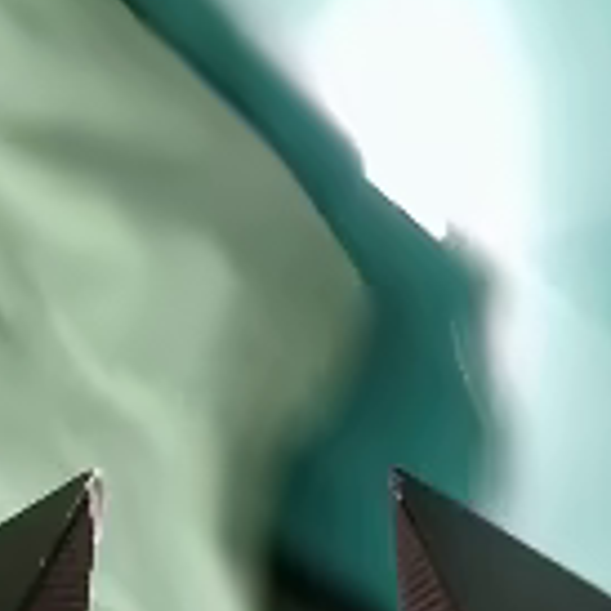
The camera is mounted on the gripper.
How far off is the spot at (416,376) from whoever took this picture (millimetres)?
Looks like 239 millimetres.
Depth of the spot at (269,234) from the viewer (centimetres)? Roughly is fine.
About 24 centimetres.
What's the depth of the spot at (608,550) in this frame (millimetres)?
It's 230 millimetres away.
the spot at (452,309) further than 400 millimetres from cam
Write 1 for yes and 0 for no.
0
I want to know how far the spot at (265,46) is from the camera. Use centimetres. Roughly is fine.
The camera is 24 centimetres from the spot at (265,46).
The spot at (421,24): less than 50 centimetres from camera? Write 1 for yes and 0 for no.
1
